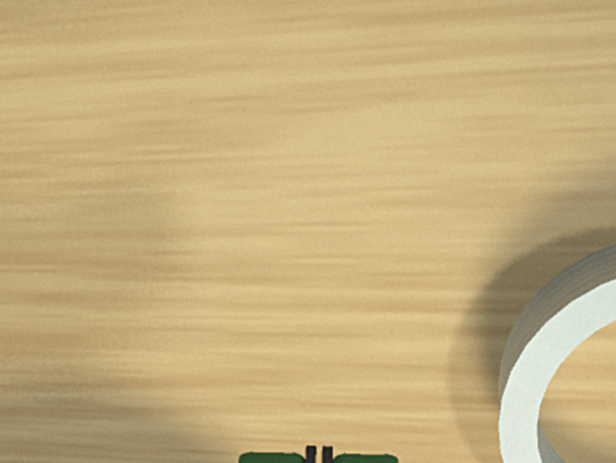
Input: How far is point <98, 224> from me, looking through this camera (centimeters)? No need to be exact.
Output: roughly 23cm
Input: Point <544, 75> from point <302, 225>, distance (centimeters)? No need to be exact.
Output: roughly 8cm
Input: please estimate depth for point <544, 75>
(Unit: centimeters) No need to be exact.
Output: roughly 19cm
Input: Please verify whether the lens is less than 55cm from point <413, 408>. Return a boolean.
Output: true
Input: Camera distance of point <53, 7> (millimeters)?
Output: roughly 216mm
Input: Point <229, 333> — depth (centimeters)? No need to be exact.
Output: roughly 23cm
